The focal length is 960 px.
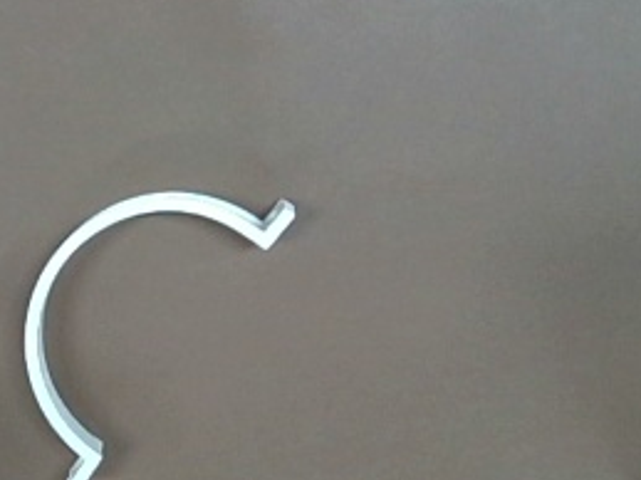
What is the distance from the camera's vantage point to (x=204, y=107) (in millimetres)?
530

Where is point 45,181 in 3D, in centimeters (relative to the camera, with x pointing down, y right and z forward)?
(-3.2, -15.3, 52.1)

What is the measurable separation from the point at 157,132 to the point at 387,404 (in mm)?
204

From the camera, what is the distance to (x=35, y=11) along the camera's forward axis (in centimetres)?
50.5

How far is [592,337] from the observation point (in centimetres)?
58.8

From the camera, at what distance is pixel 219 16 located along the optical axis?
0.52 metres

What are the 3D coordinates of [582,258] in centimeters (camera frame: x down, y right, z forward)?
(0.9, 14.5, 58.0)

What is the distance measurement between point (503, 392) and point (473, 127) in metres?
0.15

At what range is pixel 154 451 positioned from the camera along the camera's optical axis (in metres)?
0.56

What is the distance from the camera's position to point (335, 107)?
0.54 meters

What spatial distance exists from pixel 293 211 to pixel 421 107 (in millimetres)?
94

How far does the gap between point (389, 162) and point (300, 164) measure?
0.164ft

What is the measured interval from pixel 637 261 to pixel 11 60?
371 millimetres

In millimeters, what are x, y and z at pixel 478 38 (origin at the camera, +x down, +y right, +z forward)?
(-113, 86, 550)

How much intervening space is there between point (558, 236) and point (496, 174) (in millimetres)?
50

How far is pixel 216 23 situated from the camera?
1.718 feet

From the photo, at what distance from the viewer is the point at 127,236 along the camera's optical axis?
21.01 inches

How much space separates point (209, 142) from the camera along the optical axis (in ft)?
1.75
